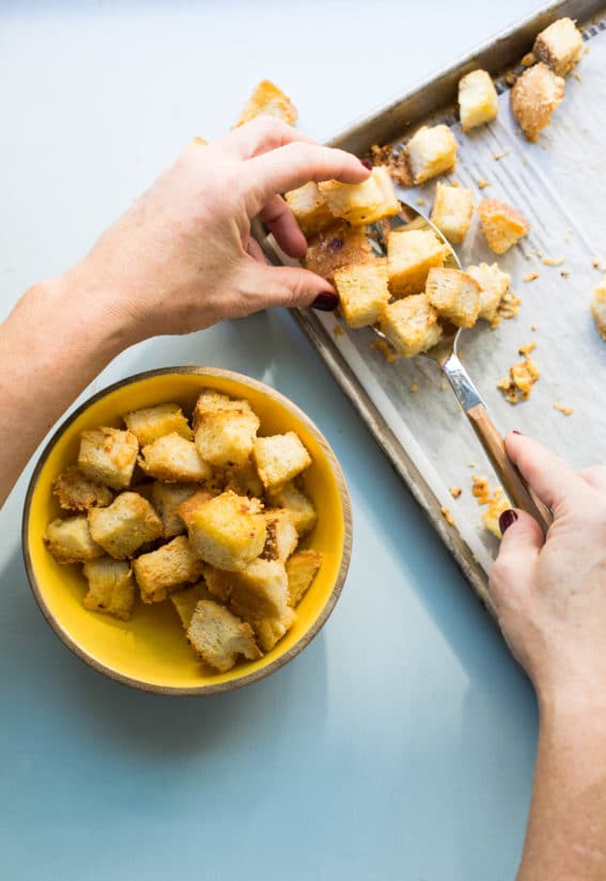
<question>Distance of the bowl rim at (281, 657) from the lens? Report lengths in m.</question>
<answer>About 0.588 m</answer>
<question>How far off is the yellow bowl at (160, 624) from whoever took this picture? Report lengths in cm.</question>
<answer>About 62.9 cm</answer>
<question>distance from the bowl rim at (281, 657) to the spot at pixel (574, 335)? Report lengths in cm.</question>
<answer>About 22.3 cm</answer>
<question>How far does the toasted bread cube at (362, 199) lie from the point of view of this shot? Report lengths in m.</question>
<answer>About 0.628 m</answer>
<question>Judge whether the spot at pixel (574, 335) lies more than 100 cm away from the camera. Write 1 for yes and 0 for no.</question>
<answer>0</answer>
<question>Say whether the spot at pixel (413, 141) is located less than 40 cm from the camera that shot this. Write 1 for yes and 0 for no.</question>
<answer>0</answer>
